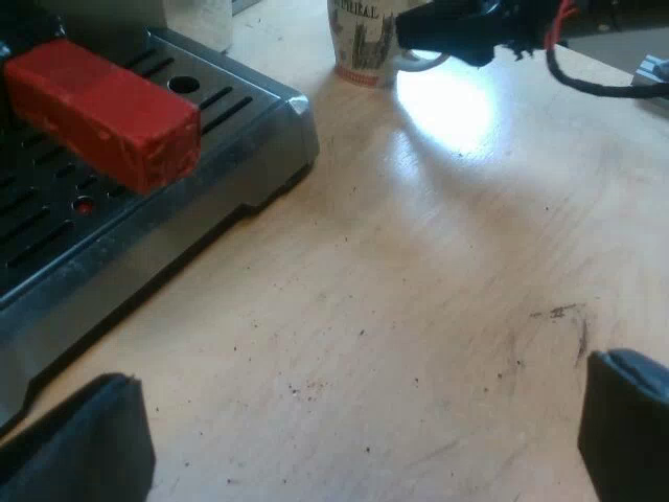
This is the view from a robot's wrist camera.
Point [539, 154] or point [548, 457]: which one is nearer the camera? For point [539, 154] versus point [548, 457], closer to the camera is point [548, 457].
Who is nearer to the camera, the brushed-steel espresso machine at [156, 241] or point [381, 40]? Comparing the brushed-steel espresso machine at [156, 241] and point [381, 40], the smaller distance from the camera belongs to the brushed-steel espresso machine at [156, 241].
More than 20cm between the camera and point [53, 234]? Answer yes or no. Yes
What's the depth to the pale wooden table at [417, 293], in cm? In this image, the depth of the pale wooden table at [417, 293] is roughly 37cm.
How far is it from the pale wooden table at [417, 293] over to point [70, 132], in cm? The vector from the pale wooden table at [417, 293] to point [70, 132] has a length of 25cm.
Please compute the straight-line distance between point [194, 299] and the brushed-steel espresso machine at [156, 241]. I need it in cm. From point [194, 299] to the brushed-steel espresso machine at [156, 241] it is 4cm.
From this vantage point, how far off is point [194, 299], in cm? Point [194, 299] is at a depth of 35cm.
